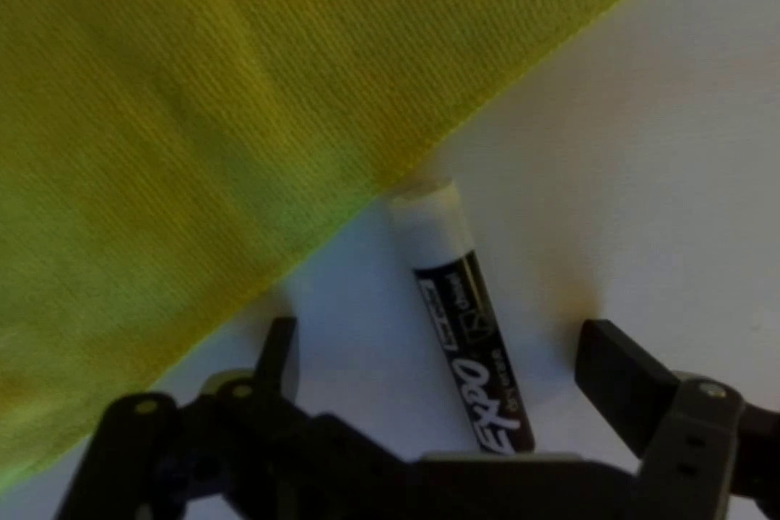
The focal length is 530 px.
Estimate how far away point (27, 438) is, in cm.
16.2
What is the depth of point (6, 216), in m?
0.14
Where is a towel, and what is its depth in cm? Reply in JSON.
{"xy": [92, 181], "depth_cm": 13.7}
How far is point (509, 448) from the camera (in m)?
0.15
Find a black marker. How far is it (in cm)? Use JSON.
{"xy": [477, 354], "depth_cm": 14.0}
